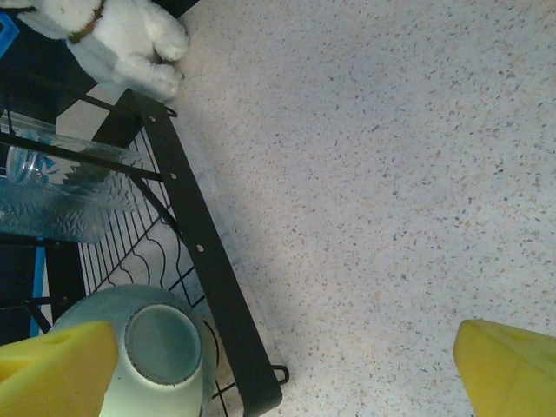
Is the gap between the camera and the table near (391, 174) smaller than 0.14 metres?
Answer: No
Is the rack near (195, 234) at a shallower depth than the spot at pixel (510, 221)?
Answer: No
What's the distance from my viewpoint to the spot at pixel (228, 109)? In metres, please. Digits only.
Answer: 0.415
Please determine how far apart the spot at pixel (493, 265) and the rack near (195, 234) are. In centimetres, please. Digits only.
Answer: 25.4
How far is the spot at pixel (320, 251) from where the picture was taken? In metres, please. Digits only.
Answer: 0.312
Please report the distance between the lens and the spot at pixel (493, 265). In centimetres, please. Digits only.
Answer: 23.0
